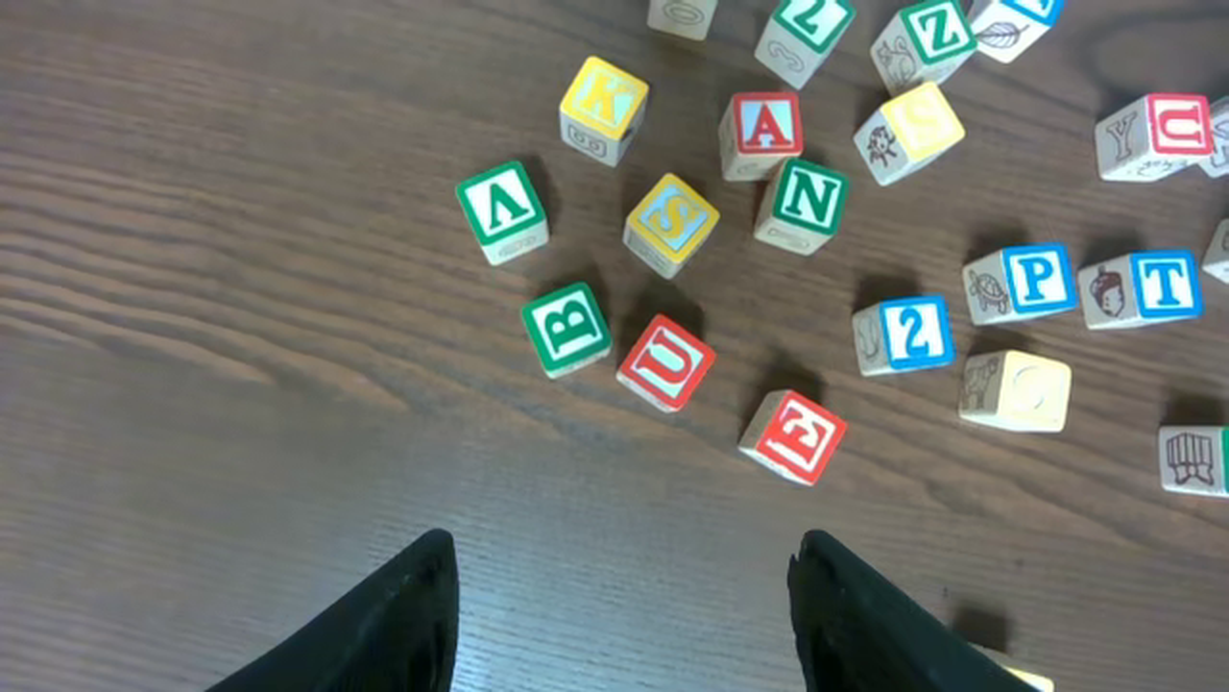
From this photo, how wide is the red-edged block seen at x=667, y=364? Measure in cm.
about 3.0 centimeters
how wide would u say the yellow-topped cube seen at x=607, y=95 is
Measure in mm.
about 34 millimeters
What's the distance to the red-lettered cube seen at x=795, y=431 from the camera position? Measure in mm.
about 257 millimeters
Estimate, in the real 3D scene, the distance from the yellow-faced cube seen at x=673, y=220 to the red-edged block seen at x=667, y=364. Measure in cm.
about 6.2 centimeters
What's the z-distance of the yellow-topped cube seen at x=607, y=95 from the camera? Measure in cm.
about 27.0 centimeters
